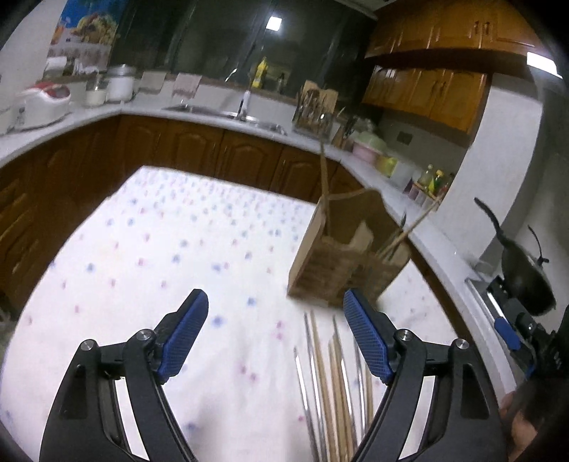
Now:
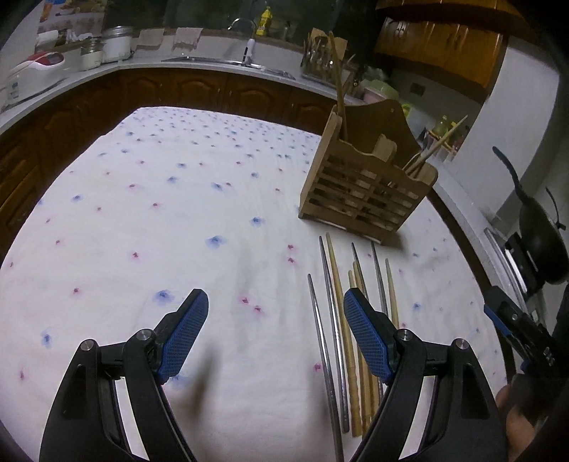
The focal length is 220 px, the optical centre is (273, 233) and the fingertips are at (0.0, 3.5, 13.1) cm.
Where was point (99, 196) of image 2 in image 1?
[109, 269]
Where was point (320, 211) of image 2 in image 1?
[306, 290]
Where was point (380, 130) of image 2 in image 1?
[361, 217]
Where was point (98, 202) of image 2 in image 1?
[109, 274]
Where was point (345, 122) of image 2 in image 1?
[328, 219]
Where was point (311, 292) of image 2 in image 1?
[296, 362]
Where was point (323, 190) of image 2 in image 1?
[308, 276]
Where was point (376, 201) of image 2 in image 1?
[354, 281]
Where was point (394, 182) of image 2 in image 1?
[369, 267]
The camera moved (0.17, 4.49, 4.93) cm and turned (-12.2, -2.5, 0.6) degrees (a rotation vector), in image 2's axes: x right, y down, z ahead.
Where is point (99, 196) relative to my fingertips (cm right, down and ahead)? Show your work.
Same point in image 1: (109, 269)
Lens distortion: too large to triangulate
Depth ~ 21.1 cm
Right of the camera ~ -22.2 cm
Down from the camera ~ -4.7 cm
Offset = (right, down, depth) - fingertips = (-22.2, -4.7, 21.1) - (0.0, 3.5, 13.1) = (-22.2, -8.2, 8.0) cm
If I closed now, would that point be between the fingertips? no
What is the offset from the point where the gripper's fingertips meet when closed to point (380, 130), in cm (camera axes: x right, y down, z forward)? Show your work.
Same point in image 1: (361, 217)
Lens distortion: too large to triangulate
Depth ~ 24.2 cm
Right of the camera ~ 14.1 cm
Down from the camera ~ -13.6 cm
Offset = (right, down, depth) - fingertips = (14.1, -13.6, 24.2) - (0.0, 3.5, 13.1) = (14.1, -17.1, 11.1) cm
If I closed now, would that point be between the fingertips? no
